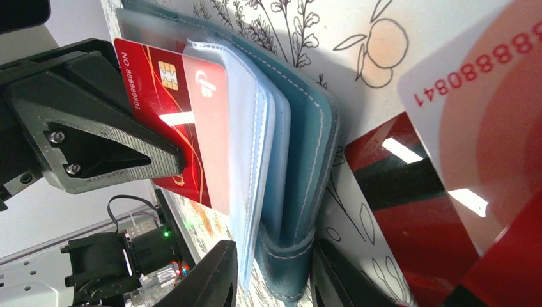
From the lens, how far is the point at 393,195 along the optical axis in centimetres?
6.1

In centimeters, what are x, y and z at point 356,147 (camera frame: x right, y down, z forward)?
(2.1, -0.2, 6.7)

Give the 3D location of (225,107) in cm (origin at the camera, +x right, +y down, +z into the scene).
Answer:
(-1.7, -1.8, 9.9)

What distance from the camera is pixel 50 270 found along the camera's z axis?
341mm

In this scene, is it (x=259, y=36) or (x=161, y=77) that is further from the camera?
(x=161, y=77)

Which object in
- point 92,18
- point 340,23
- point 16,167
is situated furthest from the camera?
point 92,18

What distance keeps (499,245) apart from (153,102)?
126 mm

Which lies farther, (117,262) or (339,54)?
(117,262)

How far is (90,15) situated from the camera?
453 millimetres

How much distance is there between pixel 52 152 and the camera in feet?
0.455

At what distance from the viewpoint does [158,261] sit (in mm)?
416

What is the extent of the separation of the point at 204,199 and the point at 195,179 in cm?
1.2

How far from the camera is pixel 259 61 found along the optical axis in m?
0.082

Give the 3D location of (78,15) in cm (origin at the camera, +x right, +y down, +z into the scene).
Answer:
(-31.9, -23.0, 44.6)

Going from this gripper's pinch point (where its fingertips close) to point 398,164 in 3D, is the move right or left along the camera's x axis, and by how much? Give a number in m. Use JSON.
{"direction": "right", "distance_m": 0.025}

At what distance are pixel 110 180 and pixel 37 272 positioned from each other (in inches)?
11.92

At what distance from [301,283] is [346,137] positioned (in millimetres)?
55

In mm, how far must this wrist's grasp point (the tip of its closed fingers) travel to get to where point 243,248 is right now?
15

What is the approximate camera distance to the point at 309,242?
3.33 inches

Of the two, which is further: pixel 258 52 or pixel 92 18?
pixel 92 18

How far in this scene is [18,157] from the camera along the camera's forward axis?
14.3cm

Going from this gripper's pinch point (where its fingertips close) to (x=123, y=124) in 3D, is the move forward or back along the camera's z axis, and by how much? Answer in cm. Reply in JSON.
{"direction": "forward", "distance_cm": 3.3}

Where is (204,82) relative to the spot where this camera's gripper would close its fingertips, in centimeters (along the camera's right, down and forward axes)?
(-2.6, -6.1, 0.4)

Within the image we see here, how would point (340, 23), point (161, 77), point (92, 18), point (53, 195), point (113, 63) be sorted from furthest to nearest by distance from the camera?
point (53, 195) > point (92, 18) > point (113, 63) > point (161, 77) > point (340, 23)

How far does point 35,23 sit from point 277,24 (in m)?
0.130

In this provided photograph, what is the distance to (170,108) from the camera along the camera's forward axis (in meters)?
0.119

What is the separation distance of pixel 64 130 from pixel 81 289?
1.039ft
